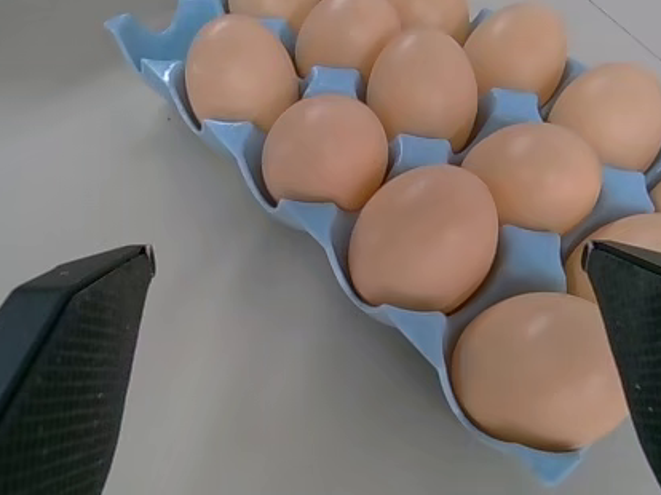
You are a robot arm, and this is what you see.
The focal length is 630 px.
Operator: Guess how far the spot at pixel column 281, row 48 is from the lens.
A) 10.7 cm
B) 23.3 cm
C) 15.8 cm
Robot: B)
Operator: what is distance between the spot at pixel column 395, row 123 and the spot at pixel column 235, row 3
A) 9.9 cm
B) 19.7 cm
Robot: A)
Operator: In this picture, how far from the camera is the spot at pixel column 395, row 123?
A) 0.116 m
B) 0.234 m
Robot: B)
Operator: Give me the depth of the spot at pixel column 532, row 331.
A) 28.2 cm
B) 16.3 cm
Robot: B)
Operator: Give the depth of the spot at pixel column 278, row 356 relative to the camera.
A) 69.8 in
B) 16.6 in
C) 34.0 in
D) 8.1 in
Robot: D)
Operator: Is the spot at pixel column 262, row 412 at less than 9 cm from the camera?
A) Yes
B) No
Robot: B)
